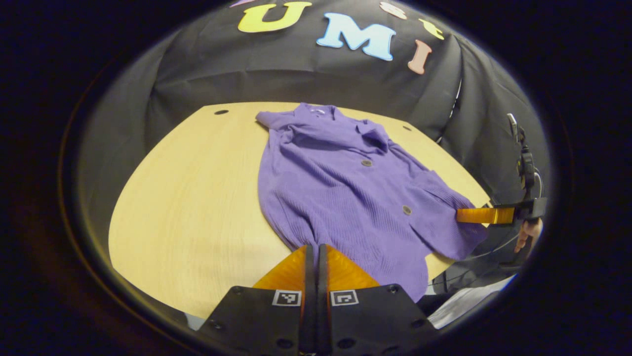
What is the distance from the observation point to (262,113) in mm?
422

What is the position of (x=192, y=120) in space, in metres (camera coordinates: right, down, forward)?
(-0.488, -0.277, 0.440)

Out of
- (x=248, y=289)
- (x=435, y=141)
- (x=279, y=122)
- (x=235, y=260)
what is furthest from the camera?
(x=435, y=141)

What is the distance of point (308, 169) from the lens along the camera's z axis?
0.932ft

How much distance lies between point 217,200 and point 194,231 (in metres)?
0.070

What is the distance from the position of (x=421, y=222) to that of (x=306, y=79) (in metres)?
0.769

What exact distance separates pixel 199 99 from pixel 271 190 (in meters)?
0.831

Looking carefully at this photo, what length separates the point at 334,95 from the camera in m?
0.672

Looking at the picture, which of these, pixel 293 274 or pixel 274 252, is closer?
pixel 293 274

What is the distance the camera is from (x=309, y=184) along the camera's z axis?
265 mm

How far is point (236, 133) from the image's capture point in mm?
384

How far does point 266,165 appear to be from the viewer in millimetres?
285

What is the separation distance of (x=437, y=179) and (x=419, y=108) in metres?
0.614

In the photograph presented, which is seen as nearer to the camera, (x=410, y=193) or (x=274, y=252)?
(x=274, y=252)

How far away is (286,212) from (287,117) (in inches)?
11.64

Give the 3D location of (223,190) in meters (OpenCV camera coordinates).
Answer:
(-0.156, 0.017, 0.236)

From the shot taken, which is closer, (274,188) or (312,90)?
(274,188)

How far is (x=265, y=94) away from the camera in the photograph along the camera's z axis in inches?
25.01

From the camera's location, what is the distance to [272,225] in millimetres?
196

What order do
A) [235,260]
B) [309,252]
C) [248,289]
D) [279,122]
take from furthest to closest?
[279,122]
[235,260]
[309,252]
[248,289]

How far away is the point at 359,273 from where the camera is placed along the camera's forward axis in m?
0.092

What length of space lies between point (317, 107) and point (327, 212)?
522 mm

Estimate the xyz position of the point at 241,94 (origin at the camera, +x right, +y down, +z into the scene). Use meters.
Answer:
(-0.372, -0.495, 0.613)
